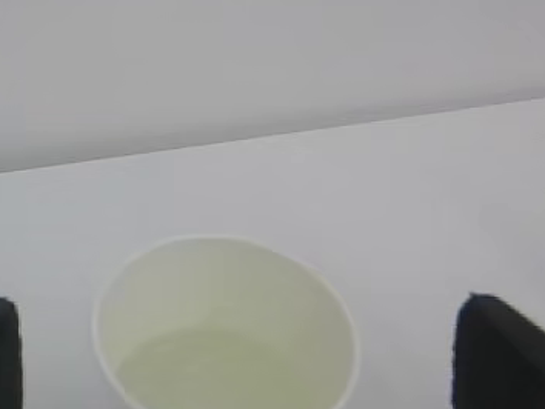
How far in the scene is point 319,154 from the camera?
53.9cm

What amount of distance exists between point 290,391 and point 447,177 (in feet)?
1.002

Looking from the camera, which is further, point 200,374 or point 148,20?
point 148,20

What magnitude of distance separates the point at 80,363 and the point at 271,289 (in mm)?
129

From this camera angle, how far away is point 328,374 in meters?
0.248

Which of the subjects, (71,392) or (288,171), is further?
(288,171)

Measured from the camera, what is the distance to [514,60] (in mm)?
638

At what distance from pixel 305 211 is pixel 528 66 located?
11.20 inches

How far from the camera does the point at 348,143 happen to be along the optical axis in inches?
21.92

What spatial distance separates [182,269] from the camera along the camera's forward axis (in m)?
0.273

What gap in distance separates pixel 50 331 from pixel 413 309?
0.194 m

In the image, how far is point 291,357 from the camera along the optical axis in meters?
0.273

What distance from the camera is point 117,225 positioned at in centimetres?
44.1

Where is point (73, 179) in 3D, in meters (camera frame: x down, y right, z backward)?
(-0.016, -0.125, -0.469)

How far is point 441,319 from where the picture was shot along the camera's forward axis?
0.424 meters

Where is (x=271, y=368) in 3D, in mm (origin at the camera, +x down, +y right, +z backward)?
(59, -1, -280)

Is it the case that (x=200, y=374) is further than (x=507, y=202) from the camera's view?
No

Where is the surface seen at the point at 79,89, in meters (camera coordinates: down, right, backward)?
(-0.073, -0.123, -0.472)

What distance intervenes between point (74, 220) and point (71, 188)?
0.031 m

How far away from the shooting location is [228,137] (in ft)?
1.823

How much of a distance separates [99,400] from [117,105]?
0.216 m
